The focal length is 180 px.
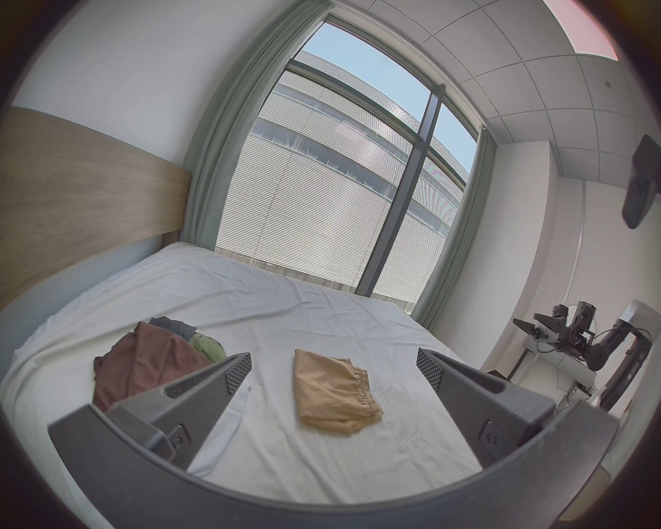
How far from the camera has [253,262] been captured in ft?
4.348

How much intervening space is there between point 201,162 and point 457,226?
2.364 metres

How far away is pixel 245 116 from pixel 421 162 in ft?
4.977

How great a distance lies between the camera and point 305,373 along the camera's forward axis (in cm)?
47.6

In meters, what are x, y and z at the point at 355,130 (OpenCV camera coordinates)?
(0.212, -1.160, 1.304)

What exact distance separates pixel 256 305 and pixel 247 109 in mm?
1209

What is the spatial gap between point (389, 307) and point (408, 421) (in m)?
1.208

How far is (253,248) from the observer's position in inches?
50.94

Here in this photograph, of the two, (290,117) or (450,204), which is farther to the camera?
(450,204)

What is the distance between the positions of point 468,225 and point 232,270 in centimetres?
235.5

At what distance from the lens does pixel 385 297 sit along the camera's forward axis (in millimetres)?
1769

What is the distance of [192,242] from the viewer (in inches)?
40.60

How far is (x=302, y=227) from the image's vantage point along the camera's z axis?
54.57 inches

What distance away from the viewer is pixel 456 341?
1.689 meters

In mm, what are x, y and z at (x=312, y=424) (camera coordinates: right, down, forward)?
(-43, 376, 336)

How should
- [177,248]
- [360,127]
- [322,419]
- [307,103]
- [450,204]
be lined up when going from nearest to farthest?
[322,419], [177,248], [307,103], [360,127], [450,204]

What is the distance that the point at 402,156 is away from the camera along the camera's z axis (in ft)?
4.973

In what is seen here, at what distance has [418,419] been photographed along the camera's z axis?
42.7 centimetres

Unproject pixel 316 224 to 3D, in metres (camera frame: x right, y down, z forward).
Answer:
(-0.115, -0.330, 1.421)

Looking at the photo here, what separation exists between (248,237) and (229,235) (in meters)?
0.146

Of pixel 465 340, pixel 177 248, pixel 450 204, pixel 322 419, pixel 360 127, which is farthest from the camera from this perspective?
pixel 450 204

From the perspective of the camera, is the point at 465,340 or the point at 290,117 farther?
the point at 465,340

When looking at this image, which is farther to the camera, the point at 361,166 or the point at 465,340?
the point at 465,340
